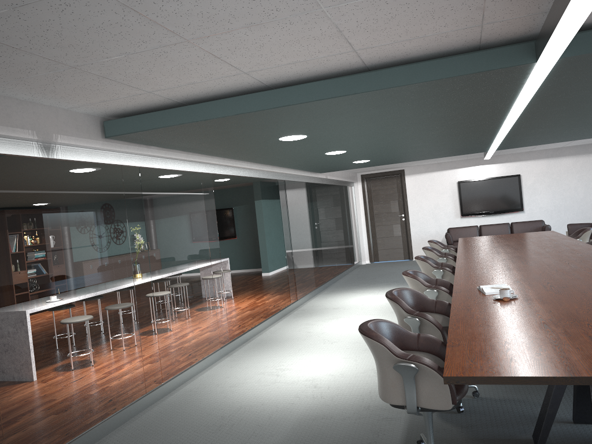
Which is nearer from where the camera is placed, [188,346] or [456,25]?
[456,25]

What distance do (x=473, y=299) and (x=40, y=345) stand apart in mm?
2672

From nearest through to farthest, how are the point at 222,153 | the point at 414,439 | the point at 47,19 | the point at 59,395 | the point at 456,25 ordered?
the point at 47,19, the point at 456,25, the point at 414,439, the point at 59,395, the point at 222,153

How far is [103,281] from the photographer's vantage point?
11.9ft

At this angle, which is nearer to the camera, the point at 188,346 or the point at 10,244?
the point at 10,244

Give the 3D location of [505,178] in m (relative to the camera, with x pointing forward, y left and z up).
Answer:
(11.22, -4.59, 0.96)

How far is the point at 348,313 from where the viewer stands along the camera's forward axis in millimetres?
6734

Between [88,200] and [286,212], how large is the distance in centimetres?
416

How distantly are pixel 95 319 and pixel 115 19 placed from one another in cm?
221

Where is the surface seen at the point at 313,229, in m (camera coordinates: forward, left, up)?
(8.70, -0.29, -0.12)

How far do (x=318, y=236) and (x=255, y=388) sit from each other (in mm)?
5001

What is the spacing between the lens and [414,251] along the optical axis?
1202 cm

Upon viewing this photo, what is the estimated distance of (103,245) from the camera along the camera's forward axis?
3.66 meters

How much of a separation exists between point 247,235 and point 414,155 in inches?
263

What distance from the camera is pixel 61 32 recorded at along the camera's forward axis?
2.08 meters

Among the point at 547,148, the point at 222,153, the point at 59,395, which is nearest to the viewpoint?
the point at 59,395

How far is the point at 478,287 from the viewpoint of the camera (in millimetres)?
3597

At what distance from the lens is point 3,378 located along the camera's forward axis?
2.80 m

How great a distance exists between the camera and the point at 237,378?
4443 millimetres

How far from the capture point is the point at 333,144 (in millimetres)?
5275

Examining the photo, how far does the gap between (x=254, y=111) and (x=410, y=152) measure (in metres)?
4.09

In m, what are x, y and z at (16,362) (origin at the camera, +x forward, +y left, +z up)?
(2.89, 1.57, -0.79)

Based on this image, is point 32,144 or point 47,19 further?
point 32,144
